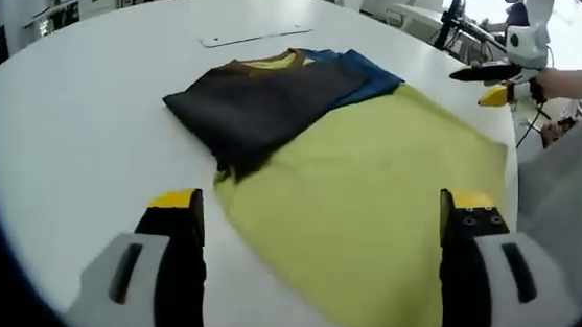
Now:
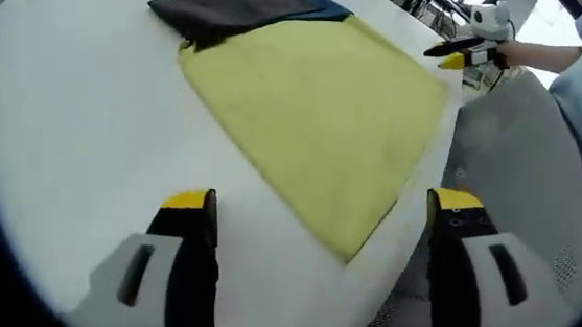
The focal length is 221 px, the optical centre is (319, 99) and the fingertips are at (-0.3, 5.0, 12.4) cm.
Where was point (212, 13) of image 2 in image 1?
[245, 118]
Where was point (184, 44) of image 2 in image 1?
[219, 175]
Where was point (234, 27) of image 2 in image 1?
[276, 142]
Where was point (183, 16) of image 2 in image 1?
[209, 128]
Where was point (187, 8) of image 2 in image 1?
[214, 113]
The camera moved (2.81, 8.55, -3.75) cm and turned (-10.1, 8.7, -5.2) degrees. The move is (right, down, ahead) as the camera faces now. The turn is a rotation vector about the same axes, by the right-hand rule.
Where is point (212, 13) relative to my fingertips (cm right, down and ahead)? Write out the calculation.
In image 1: (245, 118)
Lens distortion: too large to triangulate
Depth ≈ 24.9 cm
Right of the camera ≈ -14.0 cm
Down from the camera ≈ -11.3 cm
From the fingertips = (right, down, depth) - fingertips = (-14.0, -11.3, 24.9) - (-0.3, 5.0, 12.4) = (-13.7, -16.3, 12.5) cm
Would the fingertips close on that exact spot? no
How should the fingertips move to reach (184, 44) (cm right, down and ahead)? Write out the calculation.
In image 1: (219, 175)
Lens distortion: too large to triangulate
Depth ≈ 20.0 cm
Right of the camera ≈ -14.5 cm
Down from the camera ≈ -5.9 cm
From the fingertips = (right, down, depth) - fingertips = (-14.5, -5.9, 20.0) - (-0.3, 5.0, 12.4) = (-14.2, -10.9, 7.6) cm
Would the fingertips close on that exact spot? no
